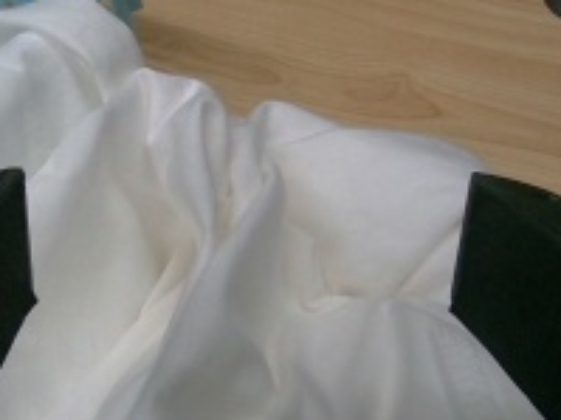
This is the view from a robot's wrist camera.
What is the depth value of the surface at [66, 334]? (in mm) No need to be exact. Tell me briefly.
Around 155mm.
Distance of the surface at [514, 15] from the lens? (in mm) No need to be exact. Answer in a sentence.
That's 278mm.
At what distance from the camera does the surface at [379, 91] appear? (in mm) No need to be exact. Tell me briefly.
Close to 259mm.
the depth at the surface at [83, 162]? (in mm) No need to be exact. Tell me briefly.
Roughly 153mm from the viewpoint.
From where this photo was taken, how far away is the surface at [407, 122]? (in mm) No need to be exact. Tell me briefly.
Roughly 250mm.
Estimate the distance from the camera to the surface at [94, 88]. (in mm) No need to be exact. Answer in a sentence.
The depth is 165mm.
